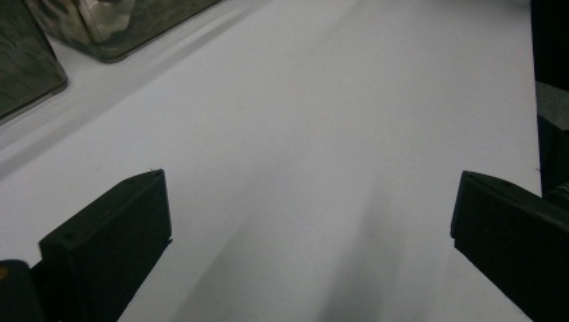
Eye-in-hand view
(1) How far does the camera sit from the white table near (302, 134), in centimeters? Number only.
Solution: 17.0
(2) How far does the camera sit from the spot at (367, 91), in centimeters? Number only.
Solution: 20.1
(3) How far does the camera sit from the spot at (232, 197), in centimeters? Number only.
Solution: 13.9
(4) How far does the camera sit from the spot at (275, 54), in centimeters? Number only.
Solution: 21.6
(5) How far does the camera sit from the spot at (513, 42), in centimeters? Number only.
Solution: 27.0
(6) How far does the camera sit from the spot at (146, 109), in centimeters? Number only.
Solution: 16.8
